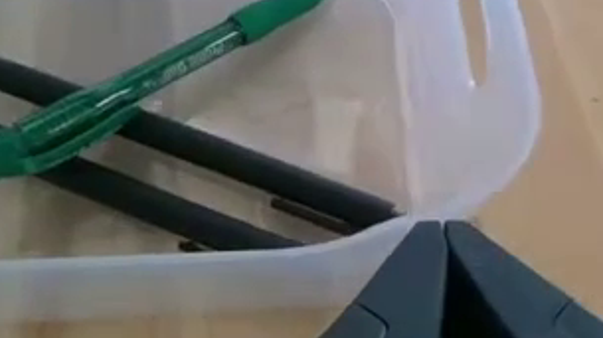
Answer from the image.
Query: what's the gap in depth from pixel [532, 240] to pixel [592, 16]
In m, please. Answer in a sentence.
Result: Compared with pixel [532, 240], pixel [592, 16] is farther from the lens by 0.039 metres.
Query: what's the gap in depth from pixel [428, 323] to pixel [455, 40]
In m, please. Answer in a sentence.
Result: Compared with pixel [428, 323], pixel [455, 40] is farther from the lens by 0.148 metres.
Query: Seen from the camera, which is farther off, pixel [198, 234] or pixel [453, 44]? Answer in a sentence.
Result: Of pixel [198, 234] and pixel [453, 44], the one farther from the camera is pixel [453, 44].
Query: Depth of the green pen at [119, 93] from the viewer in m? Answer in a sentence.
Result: The green pen at [119, 93] has a depth from the camera of 0.192 metres.
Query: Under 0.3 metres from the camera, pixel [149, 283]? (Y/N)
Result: Y
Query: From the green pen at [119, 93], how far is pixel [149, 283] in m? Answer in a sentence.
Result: Measured point to point, the green pen at [119, 93] and pixel [149, 283] are 0.057 metres apart.
